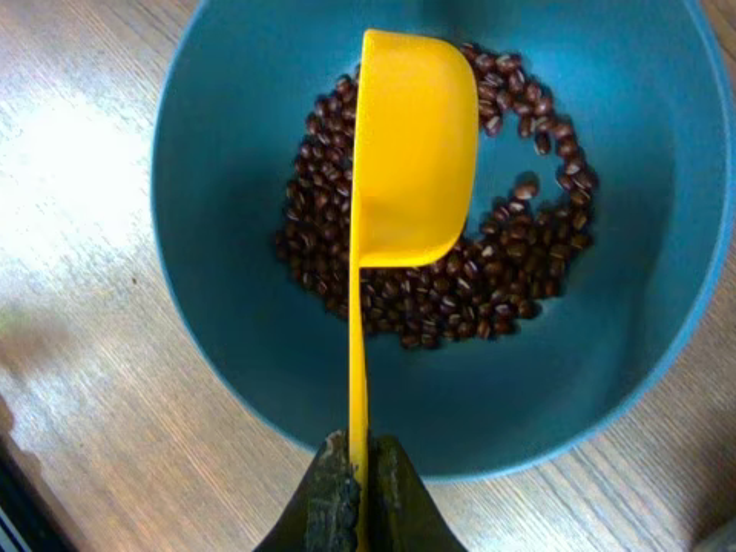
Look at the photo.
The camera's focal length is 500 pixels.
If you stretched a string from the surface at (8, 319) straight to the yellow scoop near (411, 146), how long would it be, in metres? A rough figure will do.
About 0.37 m.
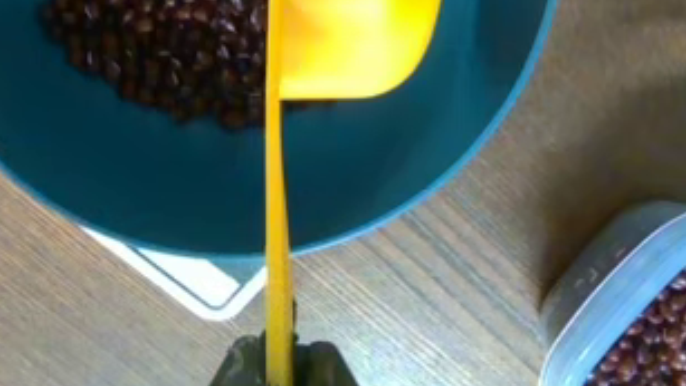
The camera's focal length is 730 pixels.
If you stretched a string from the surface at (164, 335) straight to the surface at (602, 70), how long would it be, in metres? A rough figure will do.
About 0.21 m.
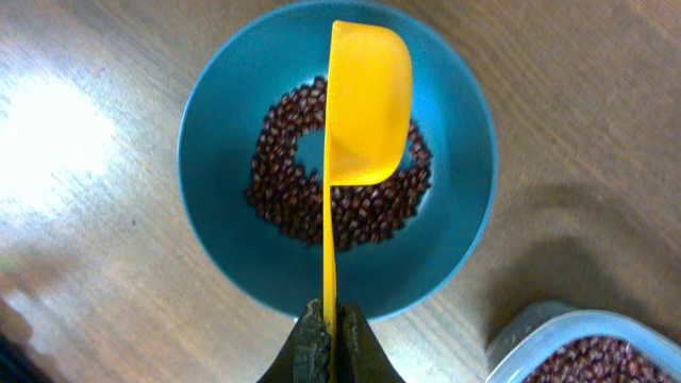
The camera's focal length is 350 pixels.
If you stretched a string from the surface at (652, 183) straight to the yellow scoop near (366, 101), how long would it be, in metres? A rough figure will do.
About 0.25 m.
